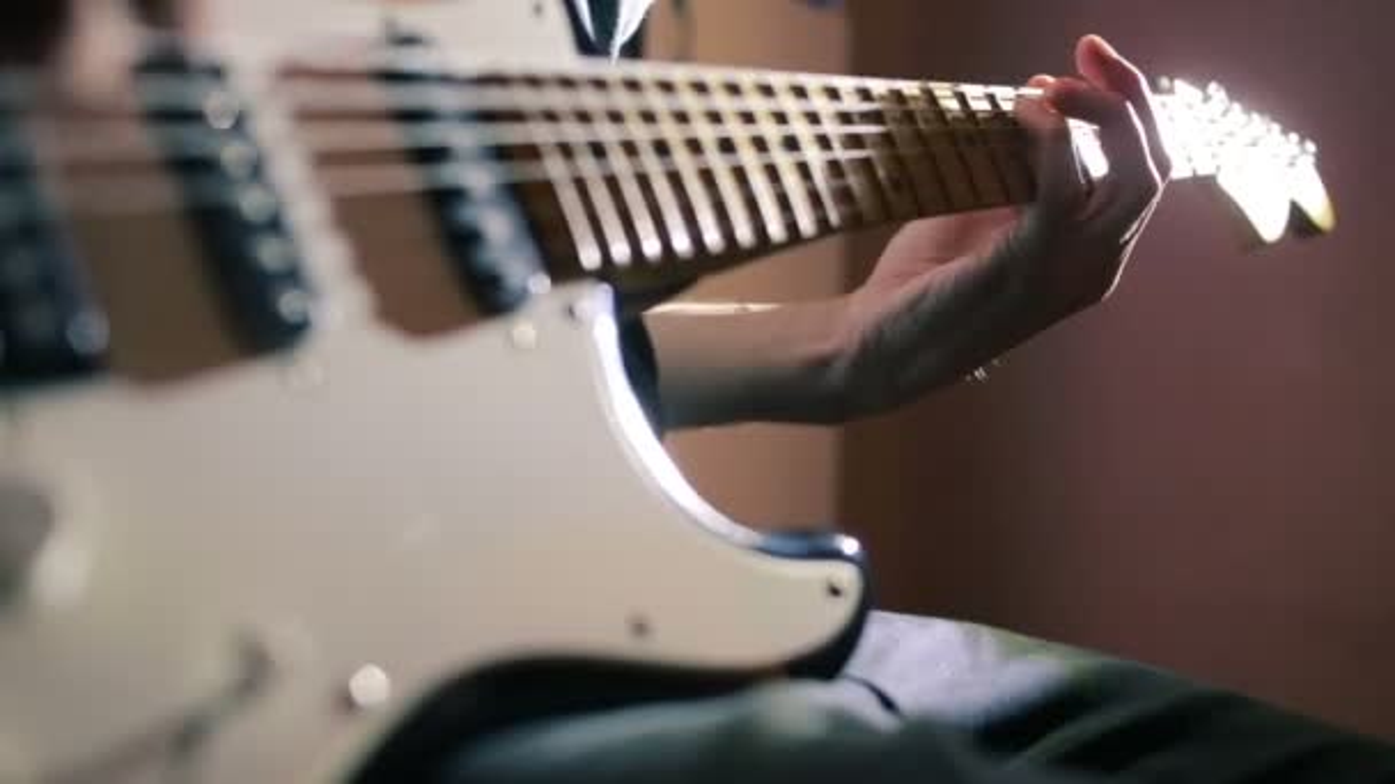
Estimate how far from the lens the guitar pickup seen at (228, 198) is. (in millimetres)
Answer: About 523 millimetres
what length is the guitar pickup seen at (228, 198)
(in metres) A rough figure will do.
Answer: About 0.08 metres
